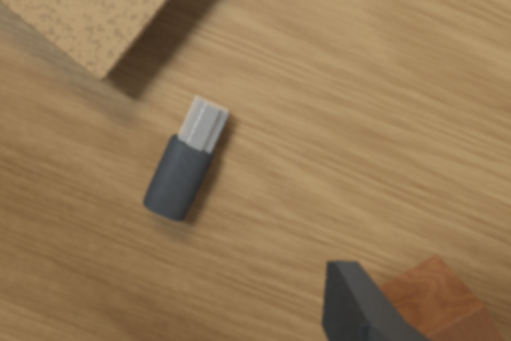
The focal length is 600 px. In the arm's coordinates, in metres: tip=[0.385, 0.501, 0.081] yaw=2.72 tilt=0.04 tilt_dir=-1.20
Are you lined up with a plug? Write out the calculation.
Plug: at (185, 161)
Going straight down, the gripper lands at: (143, 186)
Offset right in the picture ≈ 0.014 m
Offset up in the picture ≈ 0.013 m
Picture right, in the arm's axes = (cos(yaw), sin(yaw)) = (cos(2.72), sin(2.72)) = (-0.912, 0.409)
Picture up, in the arm's axes = (-sin(yaw), cos(yaw)) = (-0.409, -0.912)
Move = offset right × picture right + offset up × picture up = 0.014 × (-0.912, 0.409) + 0.013 × (-0.409, -0.912) = (-0.018, -0.006) m
New position = tip + move = (0.385, 0.501) + (-0.018, -0.006) = (0.367, 0.495) m
Distance to move = √((-0.018)² + (-0.006)²) = 0.019 m
Lined up (within 0.02 m)? 0.019 < 0.02, so yes
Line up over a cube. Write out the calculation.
Cube: at (457, 325)
Going straight down, the gripper lands at: (143, 186)
Offset right in the picture ≈ 0.097 m
Offset up in the picture ≈ -0.028 m
Picture right, in the arm's axes = (cos(yaw), sin(yaw)) = (cos(2.72), sin(2.72)) = (-0.912, 0.409)
Picture up, in the arm's axes = (-sin(yaw), cos(yaw)) = (-0.409, -0.912)
Move = offset right × picture right + offset up × picture up = 0.097 × (-0.912, 0.409) + (-0.028) × (-0.409, -0.912) = (-0.077, 0.065) m
New position = tip + move = (0.385, 0.501) + (-0.077, 0.065) = (0.308, 0.566) m
Distance to move = √((-0.077)² + 0.065²) = 0.101 m
Lined up to begin with (within 0.02 m)? 0.101 ≥ 0.02, so no
